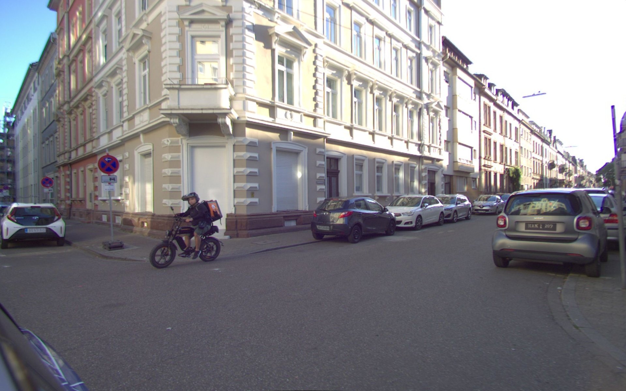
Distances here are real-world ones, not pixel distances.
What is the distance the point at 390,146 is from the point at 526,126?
4267cm

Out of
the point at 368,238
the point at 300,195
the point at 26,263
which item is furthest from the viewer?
the point at 300,195

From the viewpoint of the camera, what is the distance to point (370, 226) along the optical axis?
10753 millimetres

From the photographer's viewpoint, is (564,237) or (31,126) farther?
(31,126)

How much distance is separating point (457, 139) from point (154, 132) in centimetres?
2373

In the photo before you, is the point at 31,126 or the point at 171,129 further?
the point at 31,126

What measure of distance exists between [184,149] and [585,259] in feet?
37.1

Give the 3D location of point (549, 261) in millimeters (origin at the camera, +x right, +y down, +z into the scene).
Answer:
(4312, 1164, 5821)

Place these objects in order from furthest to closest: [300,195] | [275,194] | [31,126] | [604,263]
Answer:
[31,126] → [300,195] → [275,194] → [604,263]

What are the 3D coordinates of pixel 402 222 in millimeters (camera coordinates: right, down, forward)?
(3923, 1116, 13483)

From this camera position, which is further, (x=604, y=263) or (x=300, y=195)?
(x=300, y=195)

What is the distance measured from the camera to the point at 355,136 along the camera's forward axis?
17.1 meters

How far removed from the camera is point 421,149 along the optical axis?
22795mm

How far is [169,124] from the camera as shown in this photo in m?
11.6

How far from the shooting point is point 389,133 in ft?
64.9

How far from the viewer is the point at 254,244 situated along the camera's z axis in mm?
10374

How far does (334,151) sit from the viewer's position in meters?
15.7

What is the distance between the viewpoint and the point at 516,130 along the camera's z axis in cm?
4604

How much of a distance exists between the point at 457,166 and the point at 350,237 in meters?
20.9

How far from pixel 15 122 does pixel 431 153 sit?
65.5 m

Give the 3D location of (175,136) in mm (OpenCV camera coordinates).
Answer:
(-4745, -2020, 11667)

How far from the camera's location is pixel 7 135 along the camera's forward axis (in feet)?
175

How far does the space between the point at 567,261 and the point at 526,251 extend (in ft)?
1.99
